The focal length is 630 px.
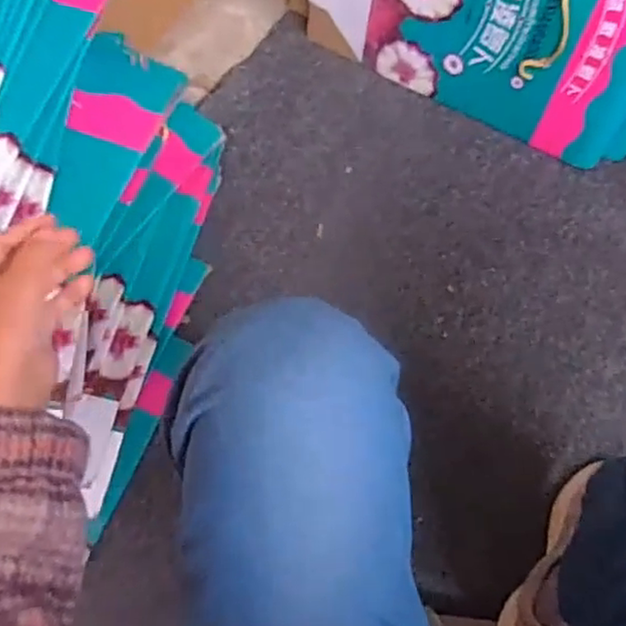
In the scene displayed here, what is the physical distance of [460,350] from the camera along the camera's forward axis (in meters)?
0.783

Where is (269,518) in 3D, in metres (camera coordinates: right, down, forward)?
(-0.019, 0.095, 0.302)

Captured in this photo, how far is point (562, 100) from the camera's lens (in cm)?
78.5

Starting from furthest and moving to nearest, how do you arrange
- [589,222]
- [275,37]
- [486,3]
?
[275,37] → [589,222] → [486,3]

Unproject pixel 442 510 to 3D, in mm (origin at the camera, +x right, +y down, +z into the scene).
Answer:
(154, 232, 742)

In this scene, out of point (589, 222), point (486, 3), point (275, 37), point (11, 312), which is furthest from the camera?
point (275, 37)

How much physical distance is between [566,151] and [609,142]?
0.057 metres

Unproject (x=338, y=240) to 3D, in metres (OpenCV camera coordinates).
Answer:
(0.036, -0.096, 0.835)

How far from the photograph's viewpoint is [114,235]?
75.8cm

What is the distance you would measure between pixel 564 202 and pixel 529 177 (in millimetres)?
59

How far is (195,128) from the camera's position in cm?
80.2

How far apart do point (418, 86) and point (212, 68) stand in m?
0.299

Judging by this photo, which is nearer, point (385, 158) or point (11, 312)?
point (11, 312)

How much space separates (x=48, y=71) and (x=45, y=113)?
41mm

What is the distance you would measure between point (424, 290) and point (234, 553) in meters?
0.546

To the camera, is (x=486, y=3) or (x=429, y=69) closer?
(x=486, y=3)

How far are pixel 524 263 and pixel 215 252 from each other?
0.404 metres

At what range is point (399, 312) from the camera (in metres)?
0.801

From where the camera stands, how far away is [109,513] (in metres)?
0.744

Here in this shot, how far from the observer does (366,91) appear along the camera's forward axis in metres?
0.902

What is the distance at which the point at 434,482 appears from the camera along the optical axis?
0.753 metres

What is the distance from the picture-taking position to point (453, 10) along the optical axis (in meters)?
0.769

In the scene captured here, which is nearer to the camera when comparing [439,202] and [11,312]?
[11,312]
